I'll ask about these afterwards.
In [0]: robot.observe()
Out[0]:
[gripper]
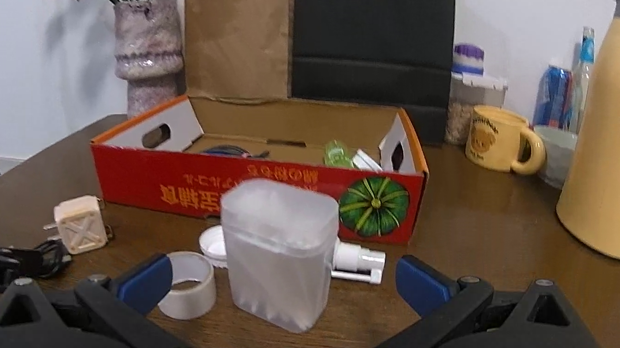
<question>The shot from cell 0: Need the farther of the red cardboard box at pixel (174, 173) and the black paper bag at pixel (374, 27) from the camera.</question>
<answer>the black paper bag</answer>
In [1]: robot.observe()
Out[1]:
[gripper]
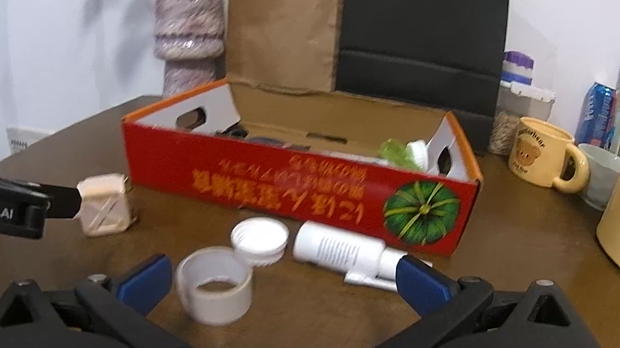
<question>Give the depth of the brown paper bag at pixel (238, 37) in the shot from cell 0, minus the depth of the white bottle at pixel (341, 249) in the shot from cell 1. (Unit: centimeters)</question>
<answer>33 centimetres</answer>
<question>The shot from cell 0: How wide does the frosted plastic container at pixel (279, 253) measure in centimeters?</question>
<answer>approx. 6 centimetres</answer>
